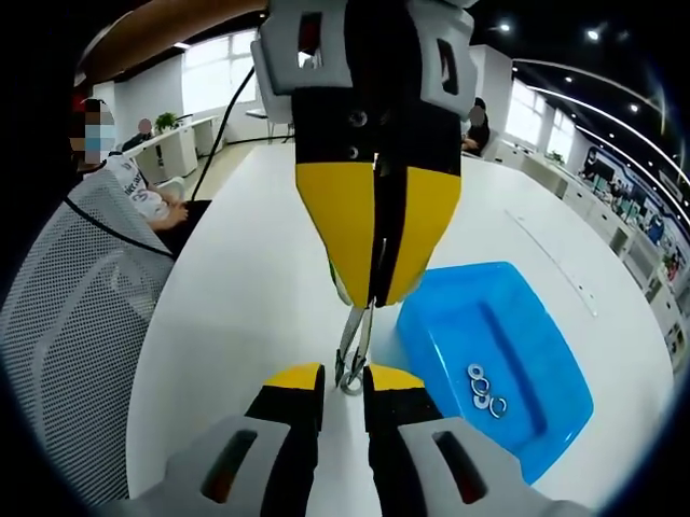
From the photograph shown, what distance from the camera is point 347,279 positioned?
0.070 metres

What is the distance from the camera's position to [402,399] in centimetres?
7.3

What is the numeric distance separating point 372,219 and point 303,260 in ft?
0.619

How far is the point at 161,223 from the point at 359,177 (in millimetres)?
847

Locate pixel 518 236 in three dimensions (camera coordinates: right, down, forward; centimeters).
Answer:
(30.4, -4.8, 32.3)

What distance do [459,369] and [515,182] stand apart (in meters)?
0.783

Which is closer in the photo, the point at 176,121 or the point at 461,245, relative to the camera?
the point at 461,245

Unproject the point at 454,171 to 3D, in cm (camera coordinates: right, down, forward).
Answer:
(3.4, -2.9, 6.3)

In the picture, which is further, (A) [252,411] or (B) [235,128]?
(B) [235,128]

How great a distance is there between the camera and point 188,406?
0.113m

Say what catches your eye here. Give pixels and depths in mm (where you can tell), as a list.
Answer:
- thin metal tweezers (354, 340)
- container (518, 355): 152 mm

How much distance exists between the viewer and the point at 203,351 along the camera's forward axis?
15.1 cm

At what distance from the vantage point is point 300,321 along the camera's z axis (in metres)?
0.185

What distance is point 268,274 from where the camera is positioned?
8.80 inches

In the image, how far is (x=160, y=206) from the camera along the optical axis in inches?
24.16

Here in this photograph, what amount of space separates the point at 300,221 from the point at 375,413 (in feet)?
0.881

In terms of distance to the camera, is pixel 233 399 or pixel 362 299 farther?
pixel 233 399

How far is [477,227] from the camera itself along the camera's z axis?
0.325 m
